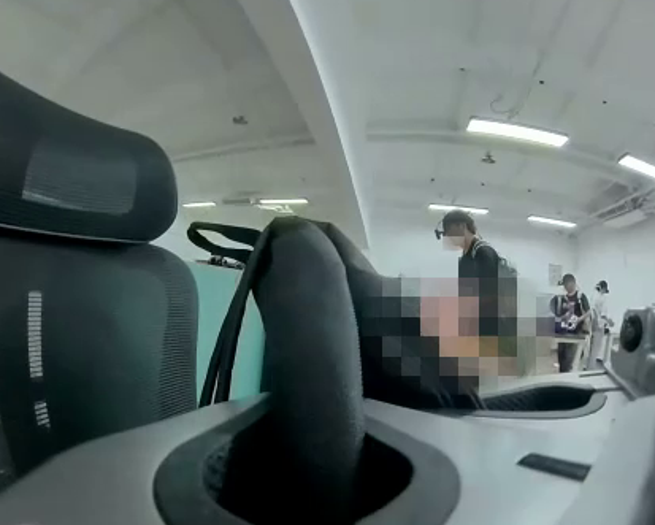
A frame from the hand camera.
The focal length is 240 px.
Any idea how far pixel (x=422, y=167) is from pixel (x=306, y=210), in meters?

2.768 m

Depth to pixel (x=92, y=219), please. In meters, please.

0.171 m

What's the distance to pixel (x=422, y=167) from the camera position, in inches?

157.5 in

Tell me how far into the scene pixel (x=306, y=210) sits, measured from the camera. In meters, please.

5.683 m

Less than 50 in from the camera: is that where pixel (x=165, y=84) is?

no

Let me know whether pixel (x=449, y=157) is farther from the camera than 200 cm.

yes

